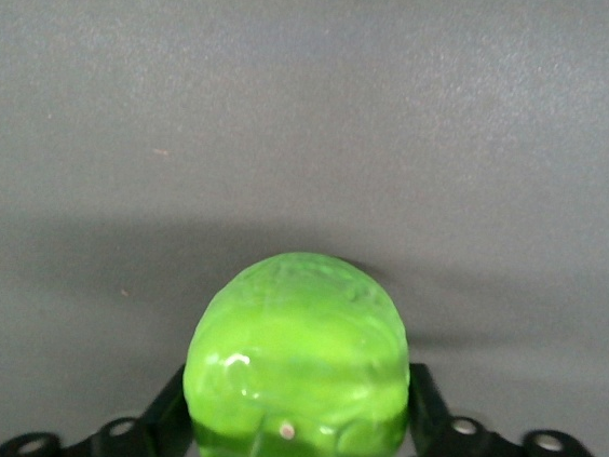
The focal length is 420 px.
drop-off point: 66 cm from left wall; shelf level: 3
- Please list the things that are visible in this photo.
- Shiny green rounded object, black gripper fingers, grey surface
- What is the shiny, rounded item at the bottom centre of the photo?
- A green, fruit-like object
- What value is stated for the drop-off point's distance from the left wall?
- 66 cm
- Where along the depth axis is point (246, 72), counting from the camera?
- 0.168 meters.
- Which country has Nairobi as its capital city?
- Kenya
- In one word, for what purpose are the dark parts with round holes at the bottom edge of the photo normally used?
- Gripping
